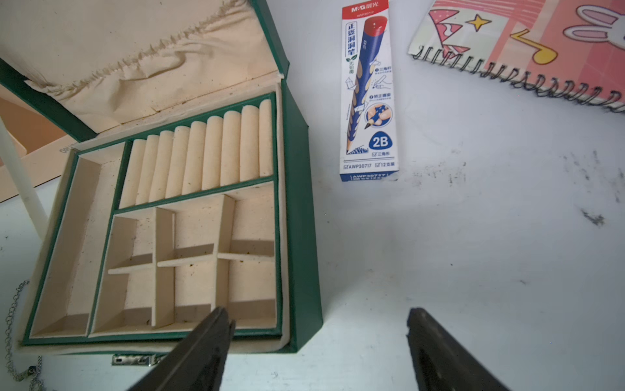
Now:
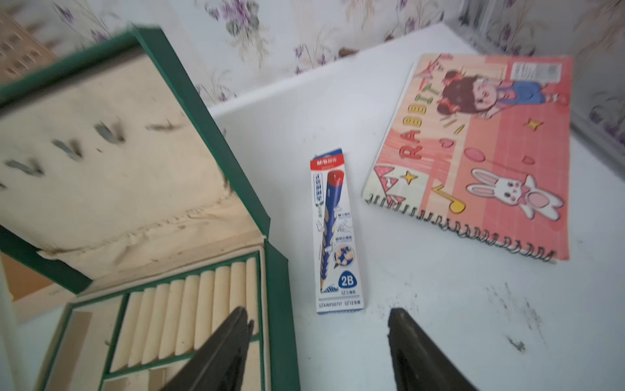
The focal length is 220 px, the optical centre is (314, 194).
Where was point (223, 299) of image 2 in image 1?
[233, 145]
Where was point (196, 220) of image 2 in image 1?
[197, 44]
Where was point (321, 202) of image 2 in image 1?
[354, 56]
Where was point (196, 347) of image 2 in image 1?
[204, 188]
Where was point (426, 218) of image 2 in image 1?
[494, 73]
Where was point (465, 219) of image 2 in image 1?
[554, 71]
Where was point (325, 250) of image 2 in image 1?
[355, 110]
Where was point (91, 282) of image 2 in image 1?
[95, 135]
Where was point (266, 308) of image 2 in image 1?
[282, 149]
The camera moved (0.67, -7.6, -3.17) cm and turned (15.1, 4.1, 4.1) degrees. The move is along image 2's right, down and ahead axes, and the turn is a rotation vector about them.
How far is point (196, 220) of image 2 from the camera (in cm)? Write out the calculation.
Match in image 1: (197, 44)
Lens distortion: small, but non-square pixels can throw off triangulation
Depth by eye ~ 21.1 cm
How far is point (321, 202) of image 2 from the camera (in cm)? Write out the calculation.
Match in image 1: (354, 56)
Lens distortion: small, but non-square pixels can throw off triangulation
Depth by eye ~ 27.1 cm
